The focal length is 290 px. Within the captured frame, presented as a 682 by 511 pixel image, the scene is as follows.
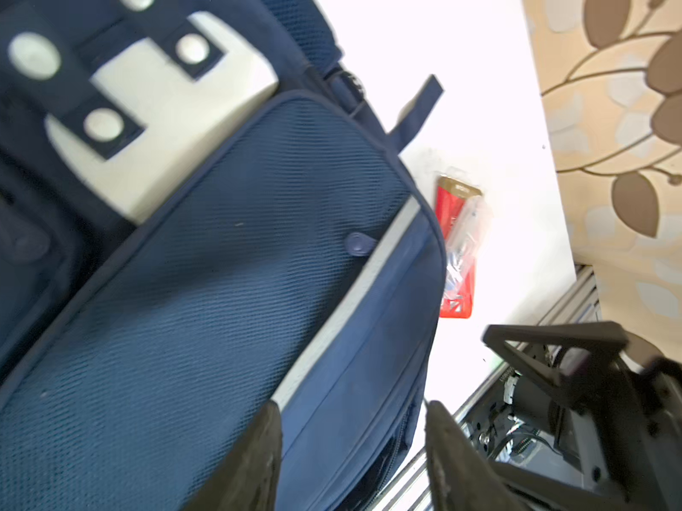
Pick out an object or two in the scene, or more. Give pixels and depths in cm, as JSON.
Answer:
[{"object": "red blister pack", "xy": [456, 248], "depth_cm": 35.0}, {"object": "bag", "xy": [211, 287], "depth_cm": 15.0}]

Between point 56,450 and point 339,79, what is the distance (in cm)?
26.3

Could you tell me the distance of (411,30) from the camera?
1.064ft

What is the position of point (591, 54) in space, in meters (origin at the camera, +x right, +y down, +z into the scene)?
(0.392, -0.294, 0.423)

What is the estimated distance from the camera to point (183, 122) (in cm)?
15.6

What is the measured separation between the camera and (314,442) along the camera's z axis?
16.3cm

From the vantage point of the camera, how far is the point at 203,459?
14.3 centimetres

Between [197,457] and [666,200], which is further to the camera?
[666,200]

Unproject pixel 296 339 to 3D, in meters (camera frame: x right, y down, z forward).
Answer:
(-0.025, 0.045, 0.166)

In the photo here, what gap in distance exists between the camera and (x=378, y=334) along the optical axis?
183mm

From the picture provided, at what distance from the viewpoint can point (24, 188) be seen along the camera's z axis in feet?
0.429

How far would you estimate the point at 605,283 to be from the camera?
53.3 cm

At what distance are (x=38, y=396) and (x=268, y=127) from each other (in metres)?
0.153

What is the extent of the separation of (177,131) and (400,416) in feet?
0.684

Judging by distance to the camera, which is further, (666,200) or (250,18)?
(666,200)

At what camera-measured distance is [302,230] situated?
168 mm

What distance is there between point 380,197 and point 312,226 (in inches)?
1.82

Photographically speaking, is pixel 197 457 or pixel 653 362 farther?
pixel 653 362
